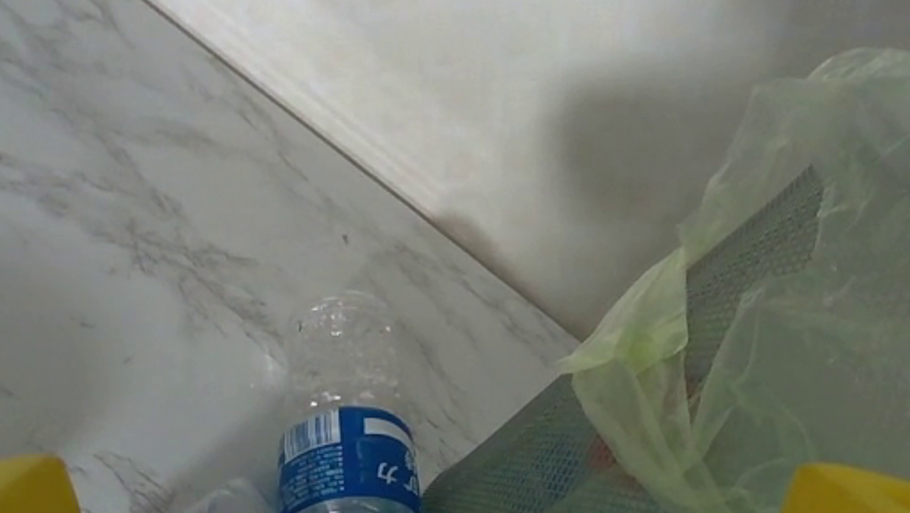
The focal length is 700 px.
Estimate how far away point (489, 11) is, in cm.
49.1
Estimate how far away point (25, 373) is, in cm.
29.5
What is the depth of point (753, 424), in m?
0.183
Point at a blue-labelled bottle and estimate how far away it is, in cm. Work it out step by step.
Location: (348, 479)
Opposite edges: (280, 466), (414, 466)
Size in the image = 414 - 280 = 134 px
Physical size ≈ 6.0 cm
Depth = focal length * physical size / size in the image = 700 * 6.0 / 134 = 31.3 cm
